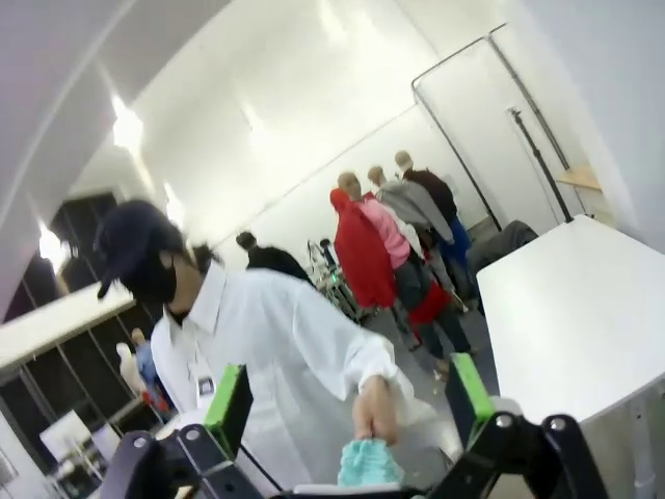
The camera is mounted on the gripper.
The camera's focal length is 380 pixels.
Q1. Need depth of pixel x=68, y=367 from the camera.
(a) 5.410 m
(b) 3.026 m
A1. (a) 5.410 m

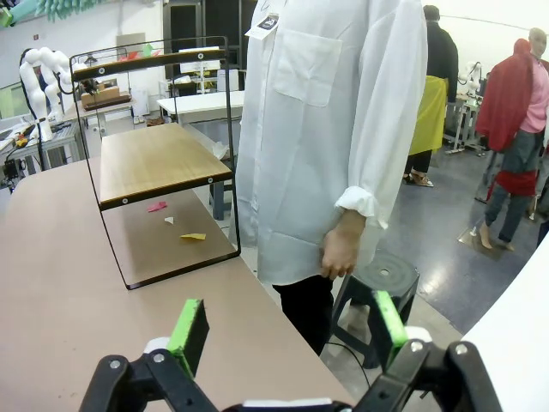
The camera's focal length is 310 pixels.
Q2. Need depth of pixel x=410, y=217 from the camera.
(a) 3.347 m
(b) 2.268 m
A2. (b) 2.268 m

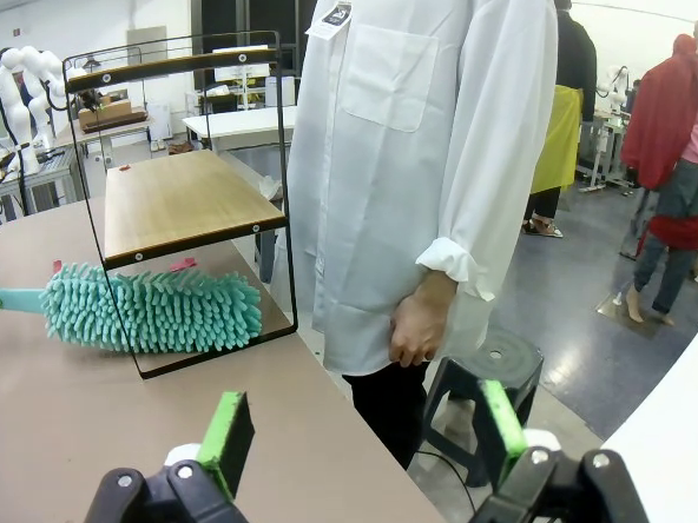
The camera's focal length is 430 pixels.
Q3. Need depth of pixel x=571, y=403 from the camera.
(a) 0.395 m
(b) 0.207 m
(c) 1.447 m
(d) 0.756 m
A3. (c) 1.447 m

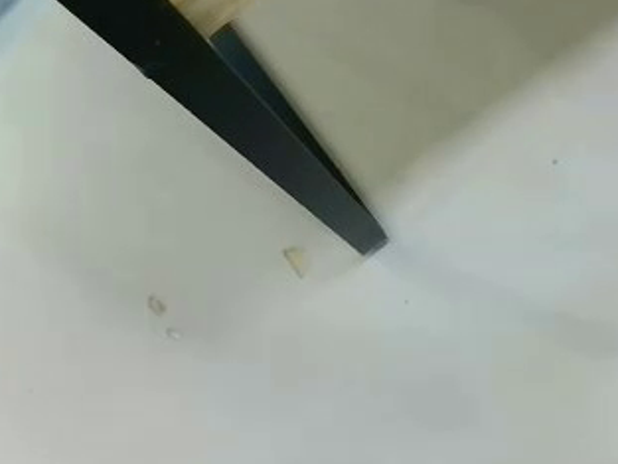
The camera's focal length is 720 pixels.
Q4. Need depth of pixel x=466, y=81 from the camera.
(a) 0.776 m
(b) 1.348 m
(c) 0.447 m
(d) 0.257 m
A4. (d) 0.257 m

